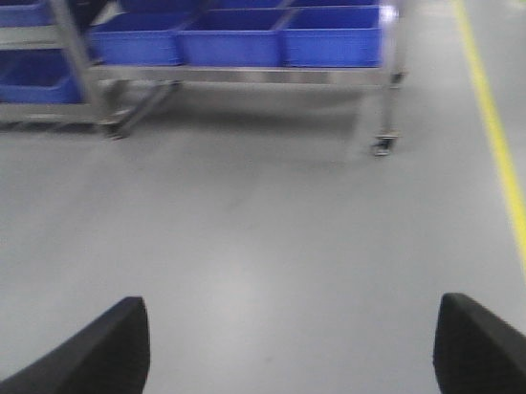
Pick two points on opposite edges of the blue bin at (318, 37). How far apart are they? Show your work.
Real size ~ 40.6 cm
Opposite edges: (284, 38), (381, 36)
Size in the image = sqrt((381 - 284)**2 + (38 - 36)**2) = 97 px
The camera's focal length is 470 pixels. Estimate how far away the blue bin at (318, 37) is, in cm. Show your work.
Depth = focal length * real size / size in the image = 470 * 40.6 / 97 = 196.7 cm
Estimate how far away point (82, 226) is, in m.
1.885
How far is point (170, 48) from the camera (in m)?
2.132
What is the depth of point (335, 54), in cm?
200.4
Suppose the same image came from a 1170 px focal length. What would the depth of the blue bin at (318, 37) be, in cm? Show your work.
Depth = focal length * real size / size in the image = 1170 * 40.6 / 97 = 489.7 cm
